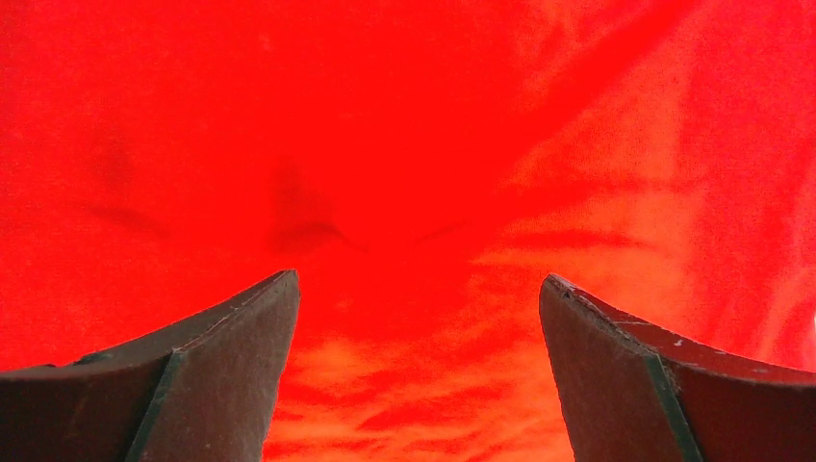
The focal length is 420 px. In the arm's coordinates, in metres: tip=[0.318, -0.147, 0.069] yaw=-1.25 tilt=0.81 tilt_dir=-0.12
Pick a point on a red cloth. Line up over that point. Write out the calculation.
Red cloth: at (432, 151)
Spot straight below the gripper: (368, 254)
Gap right in the picture ≈ 0.033 m
Gap up in the picture ≈ 0.048 m
Picture right, in the arm's axes = (cos(yaw), sin(yaw)) = (cos(-1.25), sin(-1.25)) = (0.315, -0.949)
Picture up, in the arm's axes = (-sin(yaw), cos(yaw)) = (0.949, 0.315)
Move = gap right · picture right + gap up · picture up = 0.033 · (0.315, -0.949) + 0.048 · (0.949, 0.315) = (0.056, -0.016) m
Target = tip + move = (0.318, -0.147) + (0.056, -0.016) = (0.374, -0.163) m
Length of the move = √(0.056² + (-0.016)²) = 0.058 m
Lined up already (within 0.02 m)? 0.058 ≥ 0.02, so no
